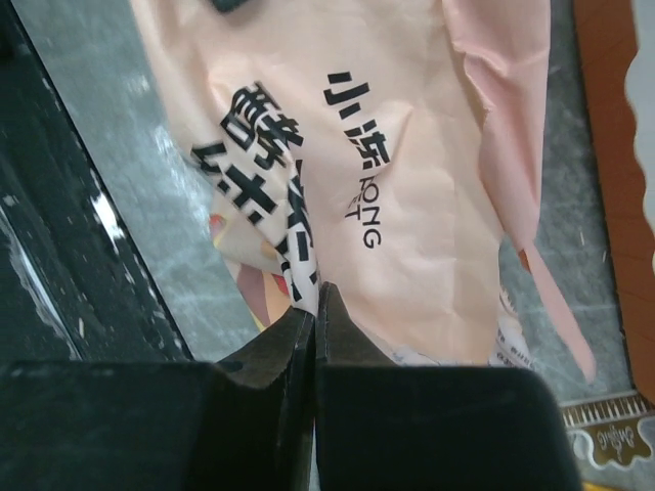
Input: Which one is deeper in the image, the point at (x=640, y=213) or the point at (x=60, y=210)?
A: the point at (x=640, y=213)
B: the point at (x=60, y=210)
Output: B
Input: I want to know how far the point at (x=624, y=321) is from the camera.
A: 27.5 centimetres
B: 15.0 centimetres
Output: A
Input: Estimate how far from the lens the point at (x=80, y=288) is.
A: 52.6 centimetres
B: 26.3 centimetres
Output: B
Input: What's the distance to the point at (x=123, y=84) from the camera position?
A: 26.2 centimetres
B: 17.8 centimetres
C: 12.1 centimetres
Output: A
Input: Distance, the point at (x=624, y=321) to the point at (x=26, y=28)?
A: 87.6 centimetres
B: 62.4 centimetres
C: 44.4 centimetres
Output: C
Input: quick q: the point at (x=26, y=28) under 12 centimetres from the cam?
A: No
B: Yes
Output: A
